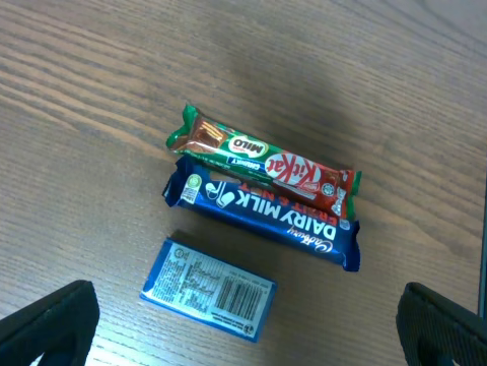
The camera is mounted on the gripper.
If the photo were a map with north at the top, would the blue-wrapped chocolate bar at [207, 192] be south of the small blue packet at [196, 285]?
no

Swinging the camera to the right, is the KitKat bar at [320, 186] lost from view earlier or later than the middle of the current shot?
later

Were the KitKat bar at [320, 186] swapped with the blue-wrapped chocolate bar at [207, 192], would the KitKat bar at [320, 186] move toward the left side of the frame?
yes

